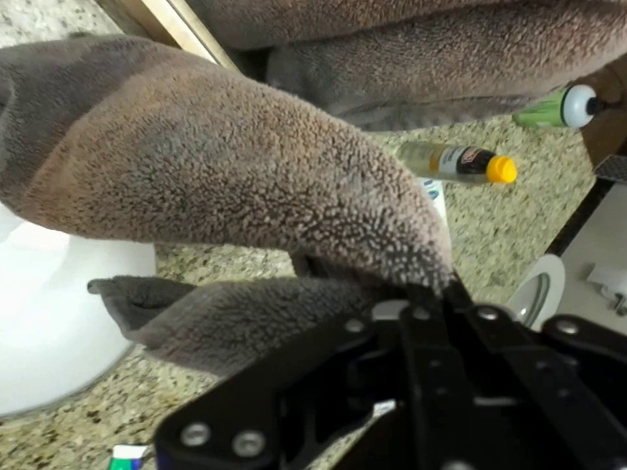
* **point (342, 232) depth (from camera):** 0.145 metres
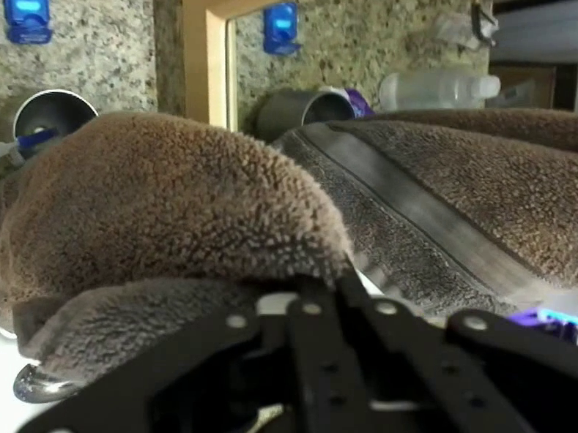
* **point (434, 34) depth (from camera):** 0.899 metres
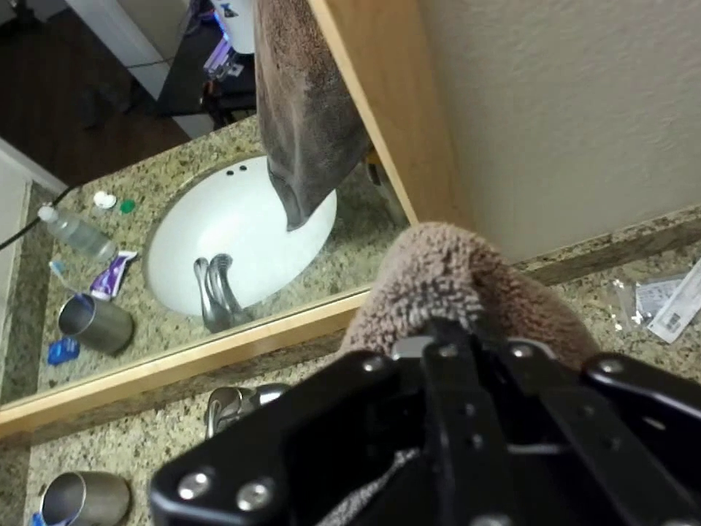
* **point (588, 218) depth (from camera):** 0.670 metres
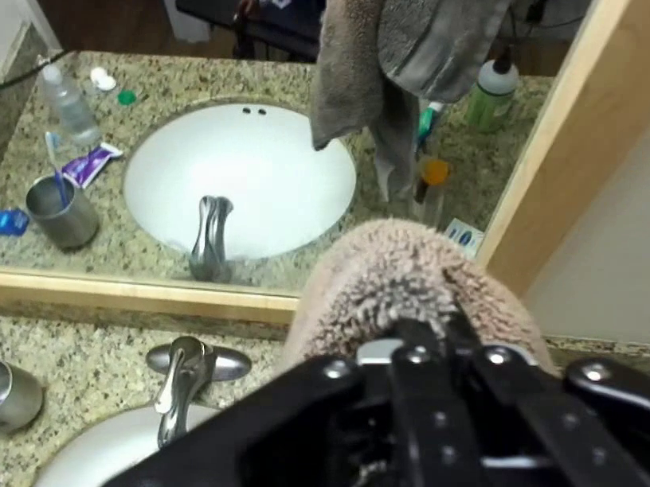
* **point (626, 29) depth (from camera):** 0.344 metres
